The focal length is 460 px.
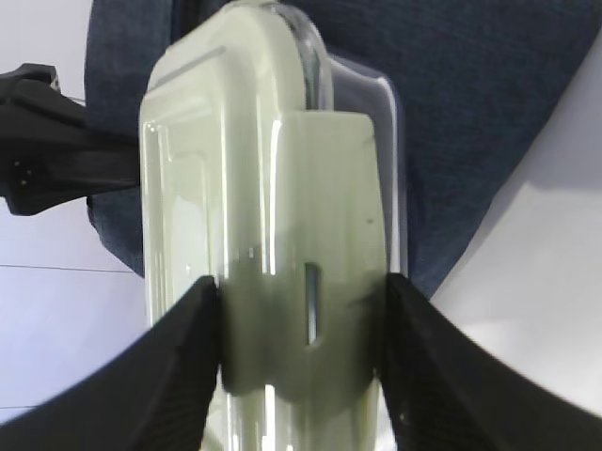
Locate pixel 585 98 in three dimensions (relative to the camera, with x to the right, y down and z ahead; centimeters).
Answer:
(13.9, -5.5, 23.0)

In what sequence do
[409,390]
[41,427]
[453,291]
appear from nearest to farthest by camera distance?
[41,427]
[409,390]
[453,291]

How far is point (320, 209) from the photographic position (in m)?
0.097

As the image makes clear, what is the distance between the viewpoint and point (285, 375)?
10.0 centimetres

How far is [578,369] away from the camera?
0.718 feet

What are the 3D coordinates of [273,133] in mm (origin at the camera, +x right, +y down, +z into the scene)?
(-6, -16, 96)

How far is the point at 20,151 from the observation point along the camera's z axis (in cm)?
20.4

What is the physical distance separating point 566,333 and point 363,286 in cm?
17.2

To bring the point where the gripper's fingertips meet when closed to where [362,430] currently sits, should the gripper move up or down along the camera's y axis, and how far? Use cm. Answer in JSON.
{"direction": "down", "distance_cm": 2.6}

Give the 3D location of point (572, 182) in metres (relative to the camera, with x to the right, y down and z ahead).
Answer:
(0.133, -0.013, 0.229)

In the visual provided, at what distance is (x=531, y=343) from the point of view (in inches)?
9.40

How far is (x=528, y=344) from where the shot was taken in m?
0.240

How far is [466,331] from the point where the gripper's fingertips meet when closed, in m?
0.188

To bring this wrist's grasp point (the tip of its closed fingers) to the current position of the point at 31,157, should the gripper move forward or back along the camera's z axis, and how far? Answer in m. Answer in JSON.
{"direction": "forward", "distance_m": 0.087}

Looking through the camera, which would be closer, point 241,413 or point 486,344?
point 241,413

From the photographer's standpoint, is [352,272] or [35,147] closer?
[352,272]

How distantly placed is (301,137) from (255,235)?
2.4 centimetres

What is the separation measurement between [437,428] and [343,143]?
0.185 ft

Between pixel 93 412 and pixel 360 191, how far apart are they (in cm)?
6.4

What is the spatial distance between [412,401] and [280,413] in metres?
0.029

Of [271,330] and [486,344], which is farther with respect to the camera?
[486,344]

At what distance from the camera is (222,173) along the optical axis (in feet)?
0.346

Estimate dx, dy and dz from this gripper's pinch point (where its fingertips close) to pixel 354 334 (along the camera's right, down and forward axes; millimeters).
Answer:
(12, 2, -19)

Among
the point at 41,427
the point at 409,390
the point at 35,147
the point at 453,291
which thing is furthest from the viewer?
the point at 453,291

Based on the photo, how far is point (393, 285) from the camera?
110 millimetres

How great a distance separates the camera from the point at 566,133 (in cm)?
23.6

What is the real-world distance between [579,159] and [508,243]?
0.057 metres
